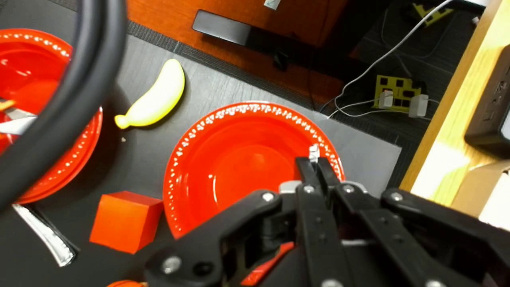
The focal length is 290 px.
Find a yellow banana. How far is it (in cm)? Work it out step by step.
Location: (159, 97)
Endpoints: (131, 126), (183, 69)
Size in pixels = sqrt((183 - 131)^2 + (126 - 69)^2) = 77 px
True size: about 8.5 cm
Distance = focal length * true size / size in pixels = 290 * 8.5 / 77 = 32.0 cm
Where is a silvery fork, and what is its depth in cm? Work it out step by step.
Location: (50, 240)
Endpoints: (26, 208), (70, 263)
Size in pixels = sqrt((70 - 26)^2 + (263 - 208)^2) = 70 px
True size: about 7.8 cm
Distance = focal length * true size / size in pixels = 290 * 7.8 / 70 = 32.3 cm
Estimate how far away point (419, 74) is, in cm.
116.5
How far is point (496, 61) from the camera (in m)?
0.317
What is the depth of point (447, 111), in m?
0.319
